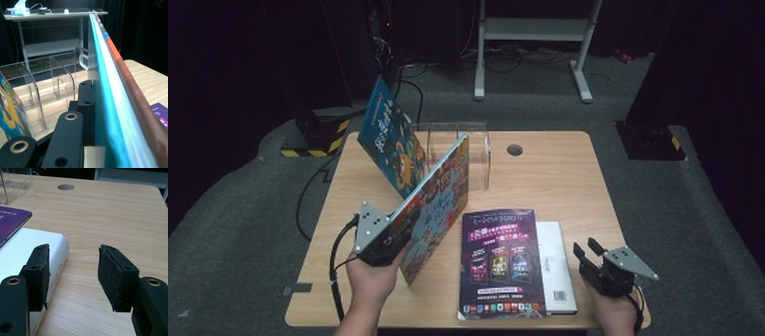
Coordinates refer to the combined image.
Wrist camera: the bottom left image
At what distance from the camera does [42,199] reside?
0.36 meters

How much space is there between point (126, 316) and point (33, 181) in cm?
45.6

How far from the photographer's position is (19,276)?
7.0 centimetres

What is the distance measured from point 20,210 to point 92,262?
131 millimetres

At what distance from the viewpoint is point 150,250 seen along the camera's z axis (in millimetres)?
245

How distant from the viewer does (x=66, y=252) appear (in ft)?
0.64

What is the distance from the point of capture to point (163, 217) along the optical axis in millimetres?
329

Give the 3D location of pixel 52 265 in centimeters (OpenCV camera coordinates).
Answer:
(-3.3, 1.3, 15.5)

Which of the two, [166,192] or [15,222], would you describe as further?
[166,192]

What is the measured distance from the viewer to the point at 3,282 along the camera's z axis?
0.07 m

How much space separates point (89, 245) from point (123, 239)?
5.9 centimetres

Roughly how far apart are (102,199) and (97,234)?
15.4cm

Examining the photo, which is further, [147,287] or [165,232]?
[165,232]

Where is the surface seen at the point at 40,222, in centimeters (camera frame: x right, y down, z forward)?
(-8.3, -5.5, 27.8)

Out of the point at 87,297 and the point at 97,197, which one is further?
the point at 97,197

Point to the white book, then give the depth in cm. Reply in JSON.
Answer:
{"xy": [15, 269], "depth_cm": 14.1}

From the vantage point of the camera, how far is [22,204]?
1.084 ft

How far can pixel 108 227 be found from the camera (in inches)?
11.16
